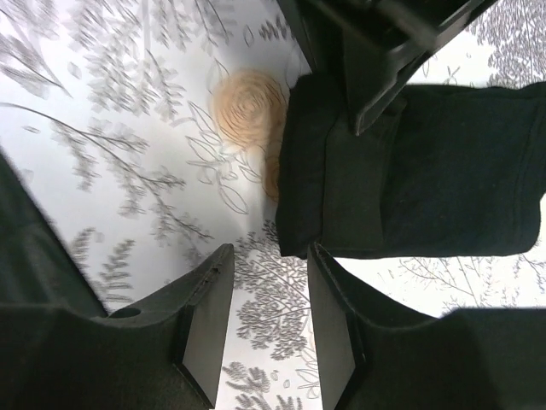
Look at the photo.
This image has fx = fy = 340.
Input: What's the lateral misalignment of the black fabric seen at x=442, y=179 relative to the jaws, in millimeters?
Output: 96 mm to the right
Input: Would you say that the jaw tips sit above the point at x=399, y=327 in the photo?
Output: yes
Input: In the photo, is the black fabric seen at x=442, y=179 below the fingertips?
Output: no
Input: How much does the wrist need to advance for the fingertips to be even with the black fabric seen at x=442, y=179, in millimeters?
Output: 52 mm
